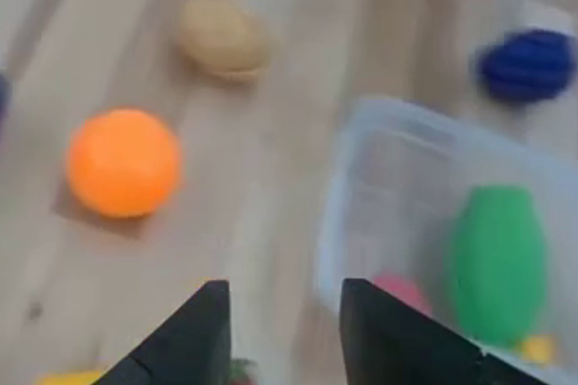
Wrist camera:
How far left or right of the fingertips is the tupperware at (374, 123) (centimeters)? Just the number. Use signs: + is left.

-6.4

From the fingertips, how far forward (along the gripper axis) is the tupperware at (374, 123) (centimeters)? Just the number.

20.7

